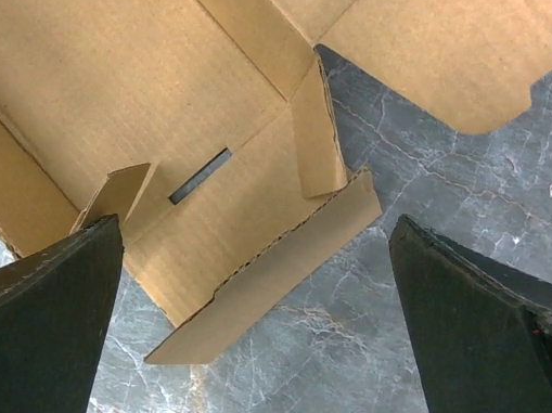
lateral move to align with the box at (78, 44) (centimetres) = 6.8 left
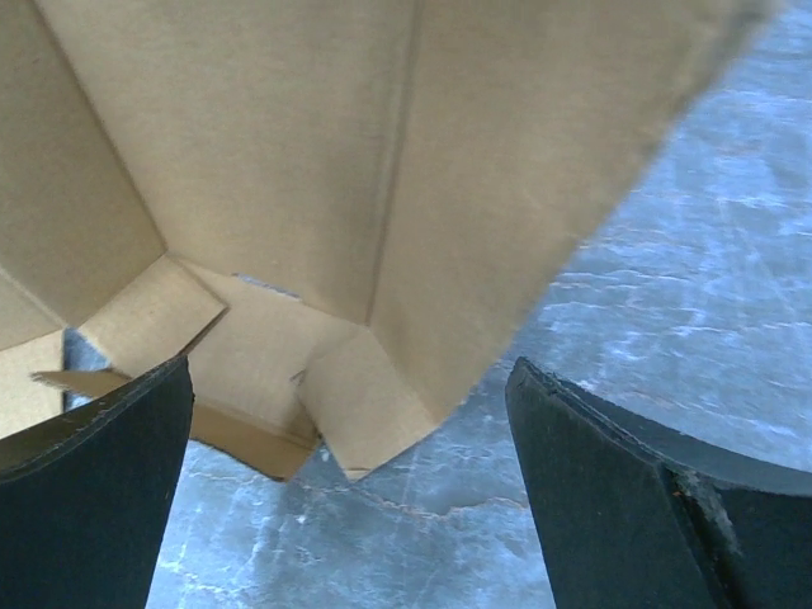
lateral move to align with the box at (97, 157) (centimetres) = 8.1 left
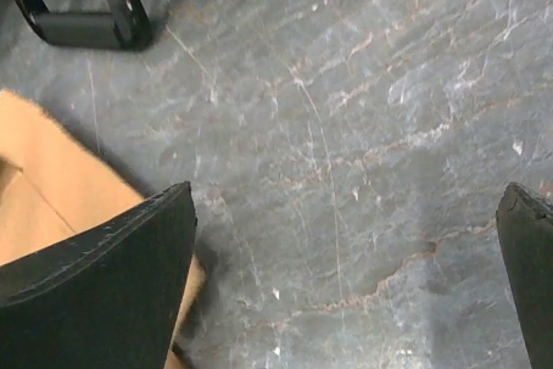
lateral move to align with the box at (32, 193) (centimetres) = 20.6 left
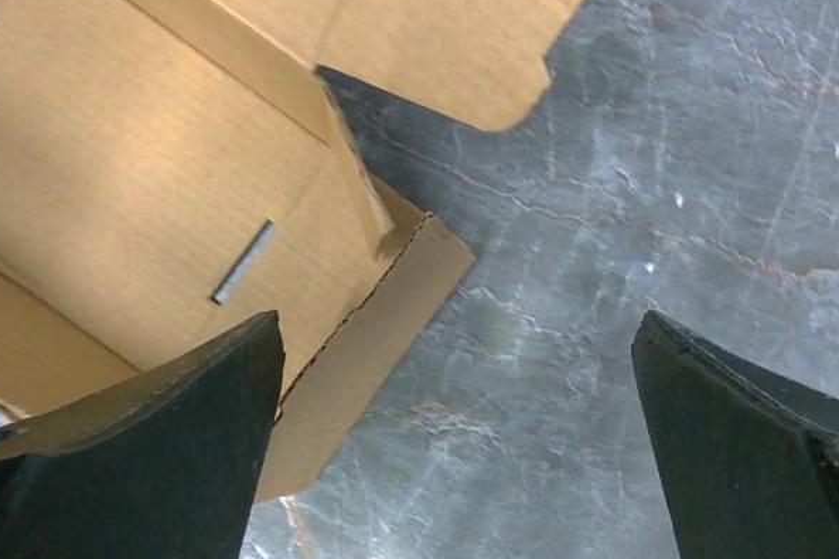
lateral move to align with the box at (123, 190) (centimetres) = 10.0 left
